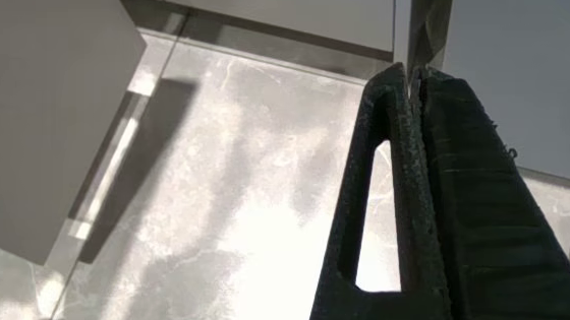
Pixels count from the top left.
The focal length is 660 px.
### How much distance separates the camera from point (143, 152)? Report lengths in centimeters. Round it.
Looks like 79 cm.

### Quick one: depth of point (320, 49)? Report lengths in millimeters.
Its depth is about 800 mm.

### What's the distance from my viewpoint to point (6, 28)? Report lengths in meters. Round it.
Close to 0.55 m.

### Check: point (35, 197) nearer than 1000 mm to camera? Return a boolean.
true

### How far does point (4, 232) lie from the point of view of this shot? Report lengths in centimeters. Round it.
About 63 cm from the camera.

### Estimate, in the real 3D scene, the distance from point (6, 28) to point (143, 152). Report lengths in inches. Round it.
Roughly 10 in.

